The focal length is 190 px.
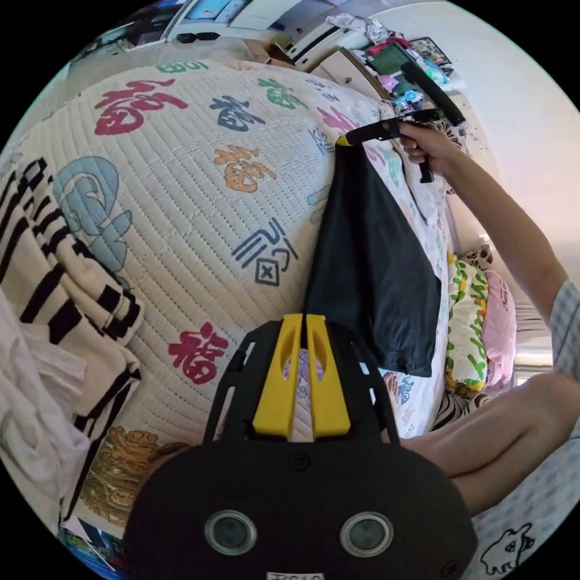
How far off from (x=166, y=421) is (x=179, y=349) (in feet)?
0.225

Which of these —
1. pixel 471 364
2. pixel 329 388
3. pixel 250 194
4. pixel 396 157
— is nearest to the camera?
pixel 329 388

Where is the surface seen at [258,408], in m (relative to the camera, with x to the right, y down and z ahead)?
(-0.012, 0.044, 0.063)

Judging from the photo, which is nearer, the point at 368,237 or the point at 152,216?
the point at 152,216

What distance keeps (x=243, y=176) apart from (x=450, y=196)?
6.286 feet

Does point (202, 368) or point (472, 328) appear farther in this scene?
point (472, 328)

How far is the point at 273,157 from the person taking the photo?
0.216 metres

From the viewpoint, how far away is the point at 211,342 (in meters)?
0.158

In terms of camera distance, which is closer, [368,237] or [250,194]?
[250,194]

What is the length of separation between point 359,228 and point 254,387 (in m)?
0.287

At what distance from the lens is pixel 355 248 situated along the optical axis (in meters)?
0.283

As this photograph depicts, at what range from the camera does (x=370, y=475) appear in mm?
34

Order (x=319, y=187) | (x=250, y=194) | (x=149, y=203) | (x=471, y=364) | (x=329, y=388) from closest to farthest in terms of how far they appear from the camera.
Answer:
(x=329, y=388), (x=149, y=203), (x=250, y=194), (x=319, y=187), (x=471, y=364)

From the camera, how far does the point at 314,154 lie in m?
0.266

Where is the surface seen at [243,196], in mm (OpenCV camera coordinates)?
(-49, -98, 186)

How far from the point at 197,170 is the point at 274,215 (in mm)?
96

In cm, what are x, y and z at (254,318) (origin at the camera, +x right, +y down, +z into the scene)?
(-3.4, 2.7, 18.4)

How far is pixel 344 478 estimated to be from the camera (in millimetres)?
34

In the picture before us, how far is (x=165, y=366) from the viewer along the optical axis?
5.27 inches

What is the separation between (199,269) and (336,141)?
36.5cm

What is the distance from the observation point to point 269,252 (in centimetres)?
19.9

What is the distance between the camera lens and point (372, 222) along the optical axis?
311 millimetres

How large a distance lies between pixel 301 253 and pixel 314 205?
0.252 ft
